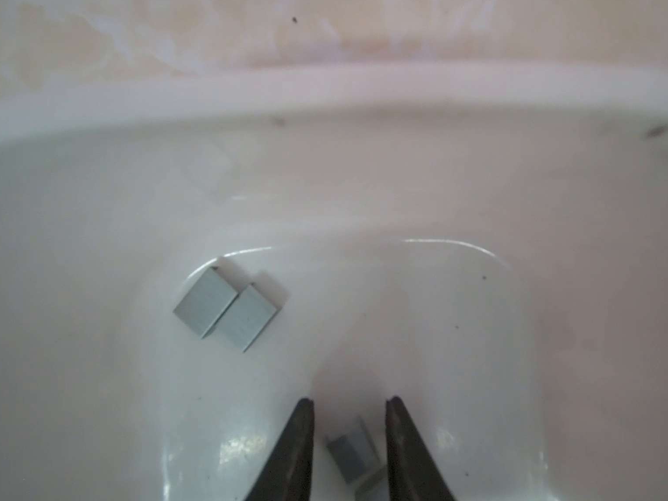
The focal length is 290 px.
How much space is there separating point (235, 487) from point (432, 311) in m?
0.09

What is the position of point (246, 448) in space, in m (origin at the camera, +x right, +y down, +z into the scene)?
(-0.029, 0.062, 0.101)

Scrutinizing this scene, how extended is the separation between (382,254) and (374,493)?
73mm

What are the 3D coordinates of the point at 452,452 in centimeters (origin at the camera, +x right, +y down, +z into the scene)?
(4.0, 6.3, 9.7)

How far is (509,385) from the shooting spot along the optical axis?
9.6cm

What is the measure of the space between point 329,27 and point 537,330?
0.12 m

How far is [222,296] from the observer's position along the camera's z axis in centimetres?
10.0

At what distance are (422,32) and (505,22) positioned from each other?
0.095 ft

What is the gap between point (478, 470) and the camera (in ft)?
0.32

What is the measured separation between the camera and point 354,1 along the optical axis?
10.2 cm

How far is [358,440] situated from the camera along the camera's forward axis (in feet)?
0.32

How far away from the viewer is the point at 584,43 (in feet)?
0.32

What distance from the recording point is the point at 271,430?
0.10 m

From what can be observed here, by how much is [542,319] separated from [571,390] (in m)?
0.02

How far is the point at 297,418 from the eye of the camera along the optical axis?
83 millimetres

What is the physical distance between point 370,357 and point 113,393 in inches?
3.50

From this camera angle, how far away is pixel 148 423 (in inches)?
4.12

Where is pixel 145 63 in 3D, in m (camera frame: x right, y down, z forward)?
(-0.065, -0.061, 0.106)
